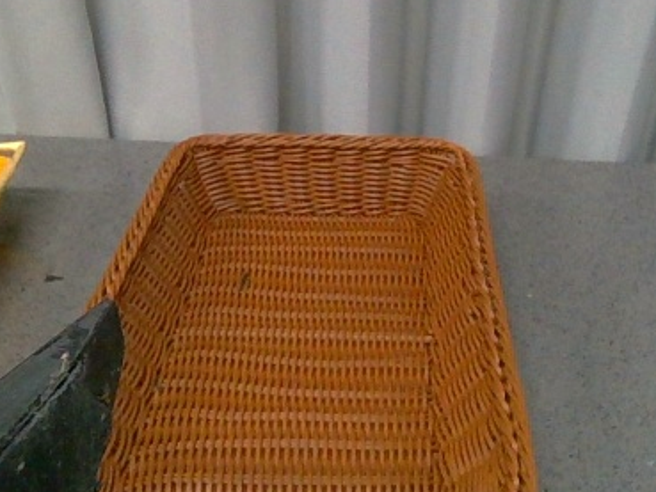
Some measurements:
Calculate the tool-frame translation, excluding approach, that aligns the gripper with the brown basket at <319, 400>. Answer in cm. Left by 2.2 centimetres, down by 26.5 centimetres.
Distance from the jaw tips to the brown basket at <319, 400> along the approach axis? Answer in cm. 21.6 centimetres.
